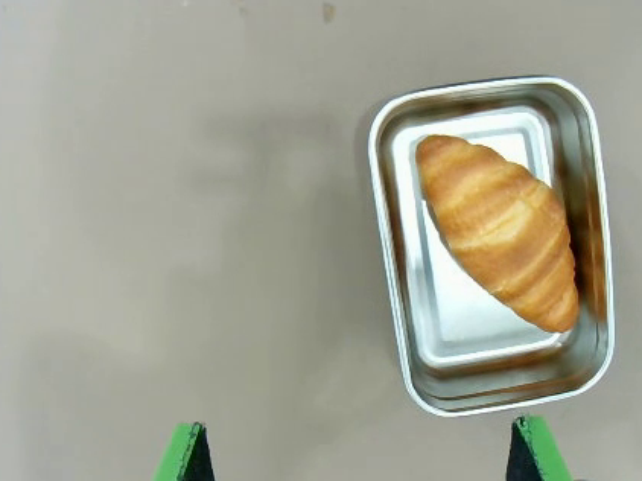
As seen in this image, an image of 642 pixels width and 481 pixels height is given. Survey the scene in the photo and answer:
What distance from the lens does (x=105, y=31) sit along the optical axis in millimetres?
345

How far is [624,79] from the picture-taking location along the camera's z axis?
31.7 centimetres

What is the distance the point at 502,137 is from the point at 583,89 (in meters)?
0.07

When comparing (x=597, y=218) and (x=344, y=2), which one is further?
(x=344, y=2)

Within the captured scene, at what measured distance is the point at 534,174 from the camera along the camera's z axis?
1.083 feet

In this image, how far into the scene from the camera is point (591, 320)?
1.034 feet

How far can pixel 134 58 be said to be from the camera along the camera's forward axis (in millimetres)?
346

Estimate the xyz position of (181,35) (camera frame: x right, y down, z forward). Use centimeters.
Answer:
(-9.2, -13.6, 34.1)

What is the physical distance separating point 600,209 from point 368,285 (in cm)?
15.2

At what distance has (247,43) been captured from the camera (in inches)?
13.32

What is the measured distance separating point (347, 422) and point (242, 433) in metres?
0.08

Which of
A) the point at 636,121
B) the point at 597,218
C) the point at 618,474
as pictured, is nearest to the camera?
the point at 597,218

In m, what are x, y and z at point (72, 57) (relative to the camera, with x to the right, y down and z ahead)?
(-0.175, -0.131, 0.349)

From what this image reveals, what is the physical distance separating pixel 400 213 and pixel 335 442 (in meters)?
0.17

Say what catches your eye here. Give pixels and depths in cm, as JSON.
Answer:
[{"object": "tin", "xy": [422, 337], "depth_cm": 35.2}]

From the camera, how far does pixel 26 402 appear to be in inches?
15.49

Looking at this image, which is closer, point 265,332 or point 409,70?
point 409,70

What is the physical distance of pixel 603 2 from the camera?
31.1 cm
